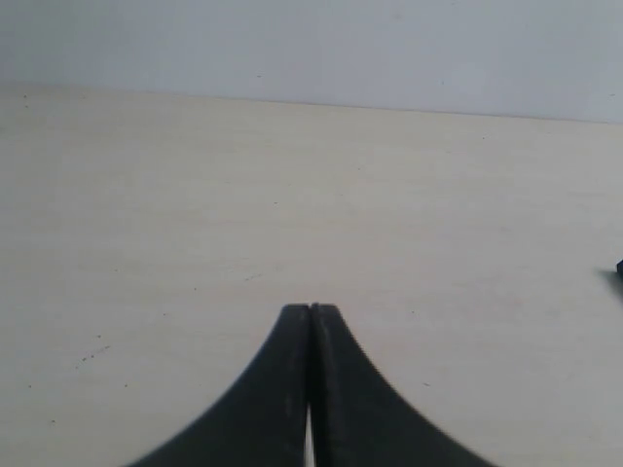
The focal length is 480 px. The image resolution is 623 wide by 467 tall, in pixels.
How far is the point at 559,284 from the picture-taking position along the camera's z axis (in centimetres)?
39.3

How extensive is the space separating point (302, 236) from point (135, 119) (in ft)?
0.98

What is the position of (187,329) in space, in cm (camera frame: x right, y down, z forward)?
(-8.4, 8.1, 33.1)

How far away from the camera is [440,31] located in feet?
1.99

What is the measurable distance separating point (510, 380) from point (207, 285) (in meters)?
0.22

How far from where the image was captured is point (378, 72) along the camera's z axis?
64.0 centimetres

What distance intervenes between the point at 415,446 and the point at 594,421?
297 mm

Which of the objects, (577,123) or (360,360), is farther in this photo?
(577,123)

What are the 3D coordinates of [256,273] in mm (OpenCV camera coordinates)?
(-42, 49, 380)

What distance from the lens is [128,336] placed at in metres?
0.32

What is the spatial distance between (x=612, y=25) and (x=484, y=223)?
0.35 meters

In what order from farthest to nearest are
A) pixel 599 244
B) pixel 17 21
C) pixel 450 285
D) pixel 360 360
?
pixel 17 21
pixel 599 244
pixel 450 285
pixel 360 360

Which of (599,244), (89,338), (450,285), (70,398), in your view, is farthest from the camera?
(599,244)

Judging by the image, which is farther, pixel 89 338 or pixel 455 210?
pixel 455 210

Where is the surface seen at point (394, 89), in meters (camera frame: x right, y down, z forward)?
(0.116, -0.167, 0.653)

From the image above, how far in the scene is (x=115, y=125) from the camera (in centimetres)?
57.4

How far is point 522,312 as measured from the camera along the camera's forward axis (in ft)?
1.20

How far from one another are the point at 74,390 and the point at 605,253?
43.3 cm

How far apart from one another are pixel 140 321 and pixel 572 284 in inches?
13.26

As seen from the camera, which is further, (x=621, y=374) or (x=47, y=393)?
(x=621, y=374)

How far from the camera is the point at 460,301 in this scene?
37.1cm

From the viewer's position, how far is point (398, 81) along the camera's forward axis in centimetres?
64.6

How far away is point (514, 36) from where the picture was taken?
611 mm
